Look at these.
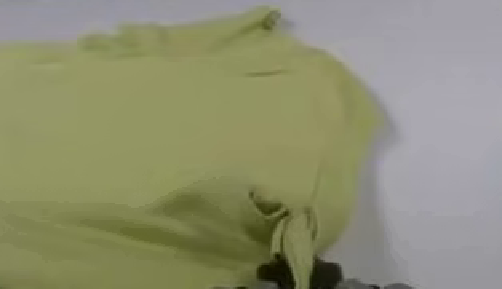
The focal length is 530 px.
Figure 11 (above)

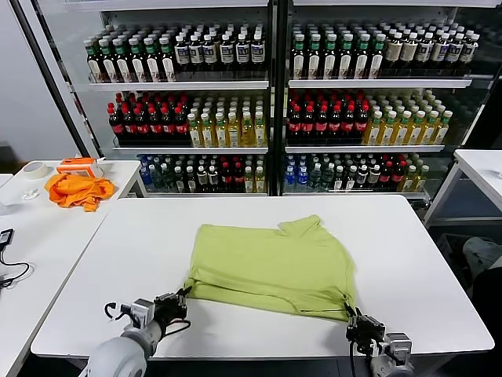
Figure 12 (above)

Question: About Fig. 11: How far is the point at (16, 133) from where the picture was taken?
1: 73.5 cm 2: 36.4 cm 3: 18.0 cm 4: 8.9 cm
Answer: 2

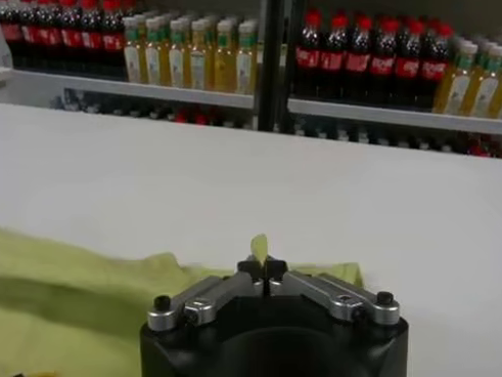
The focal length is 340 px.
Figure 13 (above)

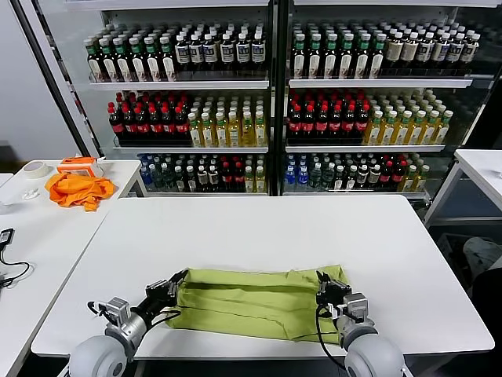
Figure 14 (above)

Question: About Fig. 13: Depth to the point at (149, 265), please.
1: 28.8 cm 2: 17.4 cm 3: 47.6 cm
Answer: 1

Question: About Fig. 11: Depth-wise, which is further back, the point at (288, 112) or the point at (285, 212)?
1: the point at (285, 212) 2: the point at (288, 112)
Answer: 2

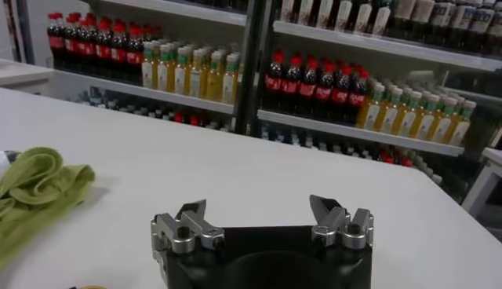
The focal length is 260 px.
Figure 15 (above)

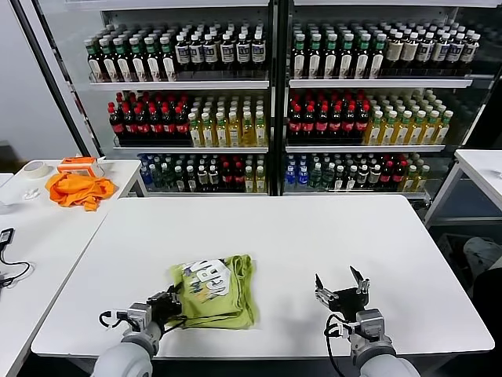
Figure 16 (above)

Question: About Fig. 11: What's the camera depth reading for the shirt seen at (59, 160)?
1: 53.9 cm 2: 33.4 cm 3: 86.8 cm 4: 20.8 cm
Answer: 2

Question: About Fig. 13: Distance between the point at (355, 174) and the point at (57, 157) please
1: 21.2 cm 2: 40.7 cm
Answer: 2

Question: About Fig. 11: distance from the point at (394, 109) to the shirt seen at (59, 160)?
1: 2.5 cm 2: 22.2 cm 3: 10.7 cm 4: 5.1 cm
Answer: 2

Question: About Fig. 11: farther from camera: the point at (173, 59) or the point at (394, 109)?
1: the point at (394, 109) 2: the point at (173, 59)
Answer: 2

